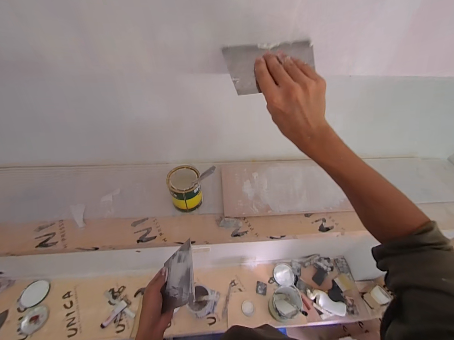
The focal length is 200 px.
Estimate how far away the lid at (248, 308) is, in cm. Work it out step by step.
Edges: (248, 300), (248, 316)
Real size ≈ 11.9 cm
Size in pixels = 316 - 300 = 16 px
Distance = focal length × real size / size in pixels = 200 × 11.9 / 16 = 148.8 cm
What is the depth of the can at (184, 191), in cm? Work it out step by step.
Edges: (185, 165), (185, 211)
Real size ≈ 15.7 cm
Size in pixels = 211 - 165 = 46 px
Distance = focal length × real size / size in pixels = 200 × 15.7 / 46 = 68.3 cm
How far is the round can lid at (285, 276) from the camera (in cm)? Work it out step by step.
Edges: (283, 263), (283, 285)
Real size ≈ 17.9 cm
Size in pixels = 285 - 263 = 22 px
Distance = focal length × real size / size in pixels = 200 × 17.9 / 22 = 162.7 cm
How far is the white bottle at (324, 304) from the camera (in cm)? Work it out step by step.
Edges: (306, 292), (346, 314)
Real size ≈ 33.2 cm
Size in pixels = √((346 - 306)² + (314 - 292)²) = 46 px
Distance = focal length × real size / size in pixels = 200 × 33.2 / 46 = 144.3 cm
